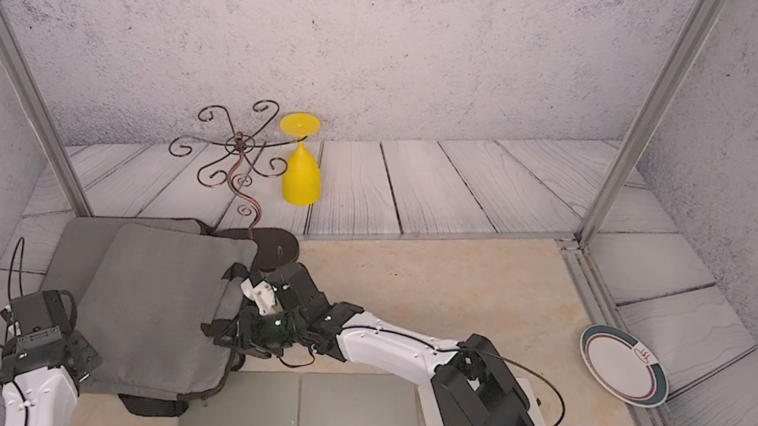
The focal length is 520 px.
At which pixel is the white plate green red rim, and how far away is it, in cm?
(624, 366), 102.2 cm
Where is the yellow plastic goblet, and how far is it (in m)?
(300, 173), 1.010 m
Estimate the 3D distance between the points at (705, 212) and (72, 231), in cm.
124.4
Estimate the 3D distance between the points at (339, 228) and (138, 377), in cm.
60.3
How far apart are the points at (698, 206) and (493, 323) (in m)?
0.415
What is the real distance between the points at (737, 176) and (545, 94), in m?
0.347
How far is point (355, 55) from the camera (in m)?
0.946
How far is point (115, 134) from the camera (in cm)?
106.3
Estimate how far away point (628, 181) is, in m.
1.106
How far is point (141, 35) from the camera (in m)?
0.913
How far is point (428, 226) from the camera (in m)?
1.264
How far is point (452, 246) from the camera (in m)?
1.225
